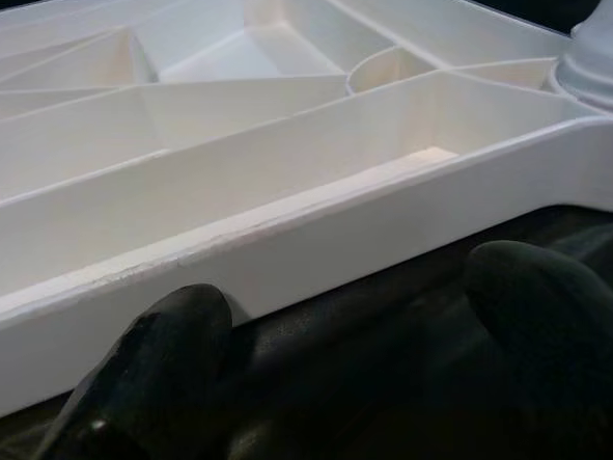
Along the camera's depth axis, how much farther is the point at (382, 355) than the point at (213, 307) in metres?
roughly 0.020 metres

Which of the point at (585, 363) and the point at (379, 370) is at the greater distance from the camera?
the point at (379, 370)

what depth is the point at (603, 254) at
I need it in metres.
roughly 0.114 metres

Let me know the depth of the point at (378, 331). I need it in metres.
roughly 0.110 metres

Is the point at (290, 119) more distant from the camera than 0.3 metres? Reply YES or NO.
NO

